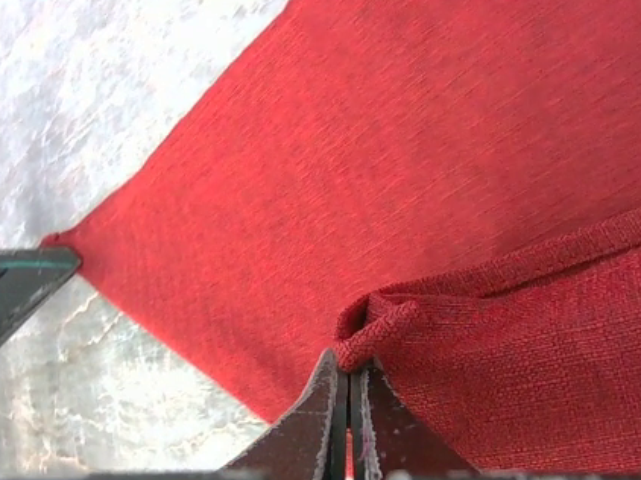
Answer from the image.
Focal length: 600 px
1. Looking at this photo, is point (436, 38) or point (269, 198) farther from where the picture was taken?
point (269, 198)
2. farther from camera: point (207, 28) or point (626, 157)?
point (207, 28)
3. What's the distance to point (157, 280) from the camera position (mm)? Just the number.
303
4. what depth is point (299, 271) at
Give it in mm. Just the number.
238
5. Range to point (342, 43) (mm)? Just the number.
224
